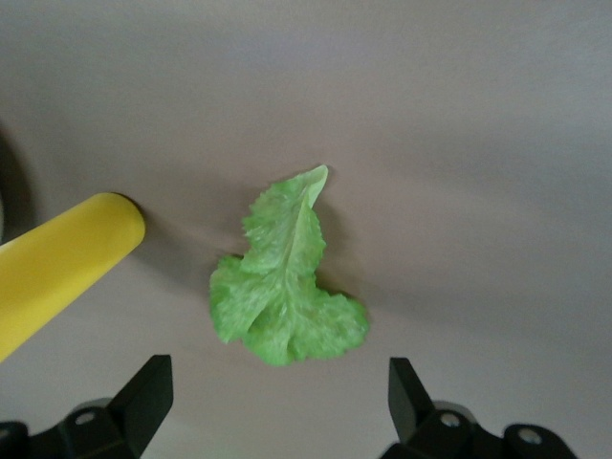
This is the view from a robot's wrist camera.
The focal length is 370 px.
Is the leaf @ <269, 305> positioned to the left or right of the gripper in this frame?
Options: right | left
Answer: left
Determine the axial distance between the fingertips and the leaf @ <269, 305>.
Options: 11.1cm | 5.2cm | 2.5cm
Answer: 11.1cm
